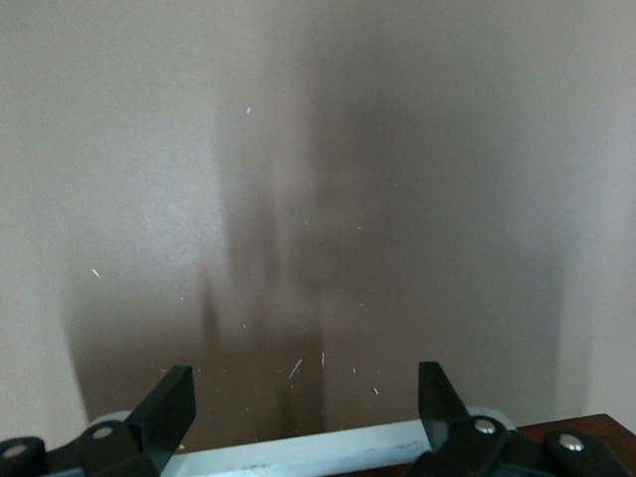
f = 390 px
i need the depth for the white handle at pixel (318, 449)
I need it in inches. 5.5 inches.
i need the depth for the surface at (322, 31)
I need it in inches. 9.2 inches.
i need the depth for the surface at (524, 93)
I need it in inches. 10.1 inches.
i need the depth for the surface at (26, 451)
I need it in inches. 3.9 inches.
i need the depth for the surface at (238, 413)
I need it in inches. 11.1 inches.
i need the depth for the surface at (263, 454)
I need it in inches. 5.4 inches.
